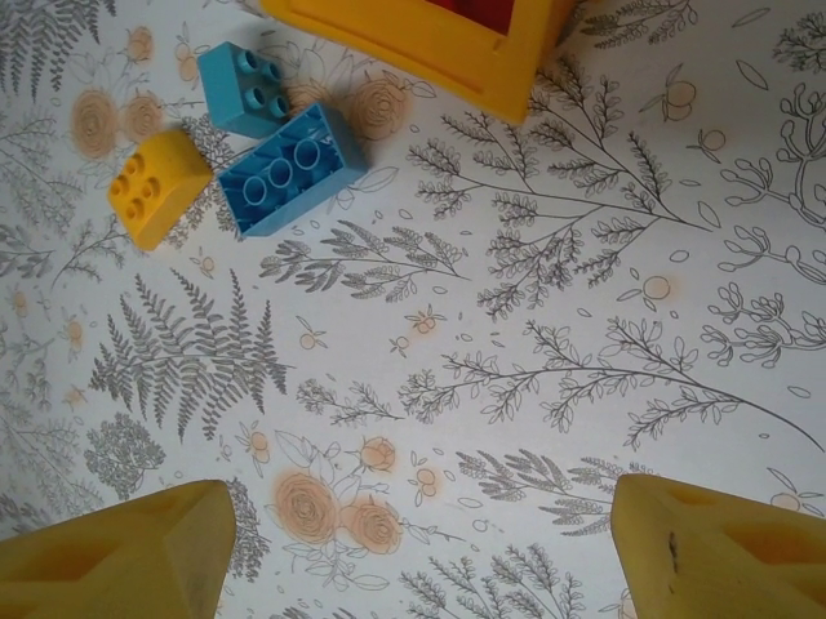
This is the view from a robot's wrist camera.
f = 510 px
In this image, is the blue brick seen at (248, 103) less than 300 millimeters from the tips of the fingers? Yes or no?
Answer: yes
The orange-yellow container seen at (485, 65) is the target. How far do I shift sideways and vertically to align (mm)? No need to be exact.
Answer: 23 millimeters to the right, 75 millimeters up
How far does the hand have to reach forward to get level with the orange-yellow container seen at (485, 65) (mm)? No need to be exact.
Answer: about 114 millimeters
